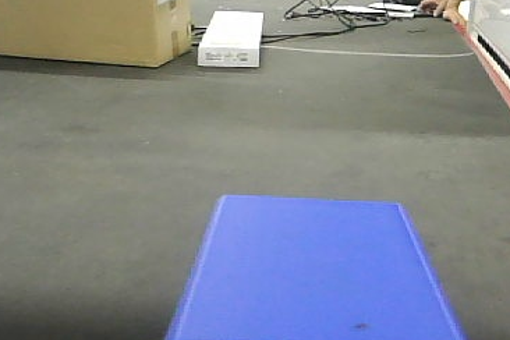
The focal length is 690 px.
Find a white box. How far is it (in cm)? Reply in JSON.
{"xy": [230, 42], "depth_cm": 163.6}
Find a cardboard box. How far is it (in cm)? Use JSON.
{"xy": [35, 0], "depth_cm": 151.6}
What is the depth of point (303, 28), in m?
2.19
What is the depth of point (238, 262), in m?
0.13
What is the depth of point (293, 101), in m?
1.33
